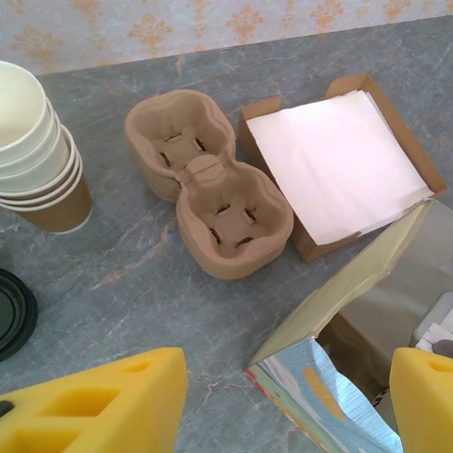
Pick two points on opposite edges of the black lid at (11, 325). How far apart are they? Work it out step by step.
Physical span ≈ 7.5 cm
Edges: (11, 274), (11, 354)
Span in the image = 354 − 274 = 80 px
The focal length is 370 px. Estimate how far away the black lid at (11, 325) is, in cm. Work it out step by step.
Depth = focal length × physical span / span in the image = 370 × 7.5 / 80 = 34.7 cm
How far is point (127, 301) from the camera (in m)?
0.408
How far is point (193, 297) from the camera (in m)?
0.423
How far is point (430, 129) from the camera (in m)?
0.597
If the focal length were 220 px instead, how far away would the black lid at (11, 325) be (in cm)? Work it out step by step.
Depth = focal length × physical span / span in the image = 220 × 7.5 / 80 = 20.6 cm
